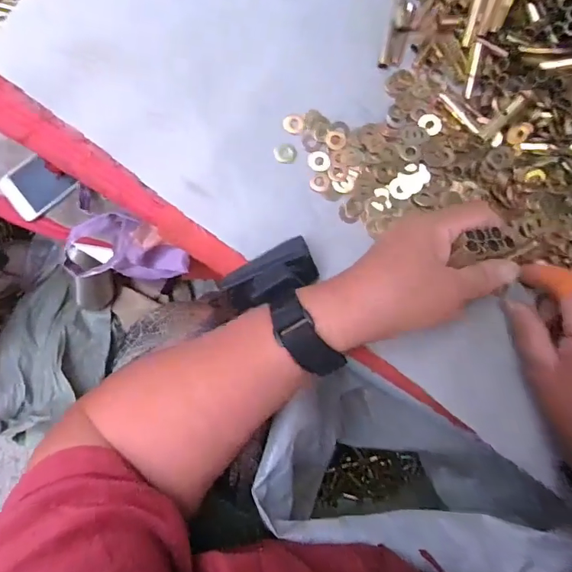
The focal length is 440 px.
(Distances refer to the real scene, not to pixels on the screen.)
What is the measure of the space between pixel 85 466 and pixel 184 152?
235 mm

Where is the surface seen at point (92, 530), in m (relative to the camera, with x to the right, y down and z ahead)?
(-0.101, 0.125, 0.235)

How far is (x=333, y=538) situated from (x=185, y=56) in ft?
1.371

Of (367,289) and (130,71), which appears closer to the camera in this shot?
(367,289)

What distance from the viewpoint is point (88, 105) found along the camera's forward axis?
335mm

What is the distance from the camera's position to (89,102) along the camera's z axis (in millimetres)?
335

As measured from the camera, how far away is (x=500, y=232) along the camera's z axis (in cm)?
29.1

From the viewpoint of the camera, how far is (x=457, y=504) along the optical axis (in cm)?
55.5

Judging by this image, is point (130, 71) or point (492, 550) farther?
point (492, 550)

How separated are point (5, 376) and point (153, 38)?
0.731 meters

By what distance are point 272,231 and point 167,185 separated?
91mm

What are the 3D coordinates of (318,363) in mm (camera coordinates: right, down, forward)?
(20, 48, 288)

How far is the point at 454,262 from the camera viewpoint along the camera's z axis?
28.2cm

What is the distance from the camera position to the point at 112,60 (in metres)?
0.340

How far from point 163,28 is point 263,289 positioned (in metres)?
0.244

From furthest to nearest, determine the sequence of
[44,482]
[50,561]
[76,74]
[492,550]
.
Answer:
[492,550] > [76,74] > [44,482] > [50,561]

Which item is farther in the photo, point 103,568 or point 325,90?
point 325,90

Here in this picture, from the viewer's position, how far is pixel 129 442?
0.290 m

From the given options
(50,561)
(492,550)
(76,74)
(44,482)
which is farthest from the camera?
(492,550)

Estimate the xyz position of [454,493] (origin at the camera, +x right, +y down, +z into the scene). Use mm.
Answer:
(195, 240, 555)

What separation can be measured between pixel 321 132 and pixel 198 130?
0.337 feet

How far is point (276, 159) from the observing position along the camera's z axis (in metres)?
0.348

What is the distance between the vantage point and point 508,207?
35.0cm
